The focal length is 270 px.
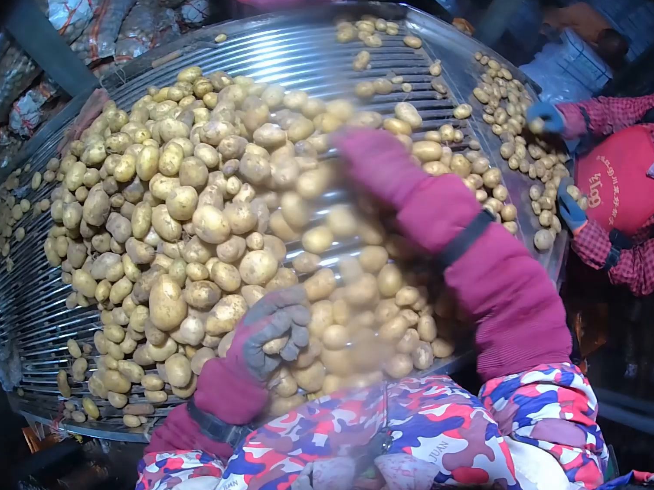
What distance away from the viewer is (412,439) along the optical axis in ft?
0.46

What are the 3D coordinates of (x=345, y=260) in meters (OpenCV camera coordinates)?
(0.032, 0.028, 0.468)

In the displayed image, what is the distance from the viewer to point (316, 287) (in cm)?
42.8

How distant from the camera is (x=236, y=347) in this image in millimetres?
315

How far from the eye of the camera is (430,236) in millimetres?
296

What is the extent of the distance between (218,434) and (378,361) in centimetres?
28.9

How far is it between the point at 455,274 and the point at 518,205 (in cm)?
46.3

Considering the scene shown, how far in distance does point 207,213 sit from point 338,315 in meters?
0.26

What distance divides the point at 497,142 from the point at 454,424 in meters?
0.67

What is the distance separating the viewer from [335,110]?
0.50 meters

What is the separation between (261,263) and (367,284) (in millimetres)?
165

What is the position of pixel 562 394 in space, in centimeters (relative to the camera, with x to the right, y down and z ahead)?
(20.3, 13.3, 13.4)

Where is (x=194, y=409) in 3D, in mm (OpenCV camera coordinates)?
(-189, 227, 285)

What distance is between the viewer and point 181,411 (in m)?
0.28

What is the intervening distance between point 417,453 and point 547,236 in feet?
1.94

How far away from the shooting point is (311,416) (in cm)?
23.6

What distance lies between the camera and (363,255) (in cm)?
45.8

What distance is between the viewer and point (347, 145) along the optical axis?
35.1cm
